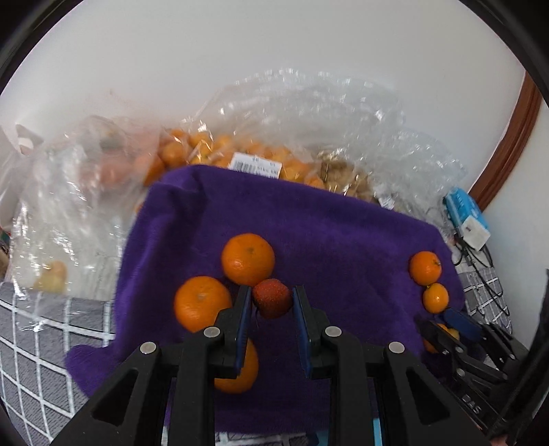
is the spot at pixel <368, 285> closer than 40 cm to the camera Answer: Yes
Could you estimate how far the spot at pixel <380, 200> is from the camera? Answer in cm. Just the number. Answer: 24.6
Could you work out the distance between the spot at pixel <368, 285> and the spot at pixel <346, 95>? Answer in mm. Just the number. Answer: 253
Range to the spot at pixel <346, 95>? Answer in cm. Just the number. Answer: 25.2
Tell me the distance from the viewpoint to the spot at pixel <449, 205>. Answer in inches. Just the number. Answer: 15.2
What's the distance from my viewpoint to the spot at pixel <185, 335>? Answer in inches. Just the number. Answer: 4.8
